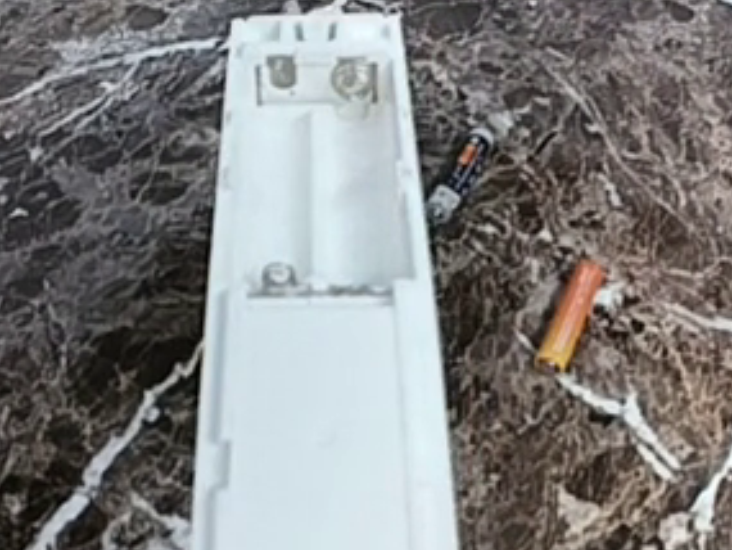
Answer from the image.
1. Please report the distance between the lens and the spot at pixel (39,299).
263 millimeters
2. Depth-wise, the spot at pixel (532,93) or the spot at pixel (317,204): which comes first?
the spot at pixel (317,204)
3. Find the distance between the spot at pixel (589,160) and the camera.
333 millimeters
4. does the camera sit more than 500 millimeters from the spot at pixel (78,86)
no
5. Depth-wise, the spot at pixel (543,507) or the spot at pixel (484,98): which comes first?
the spot at pixel (543,507)
6. I want to know how far the spot at pixel (39,299) is from the spot at pixel (589,160).
208 millimeters
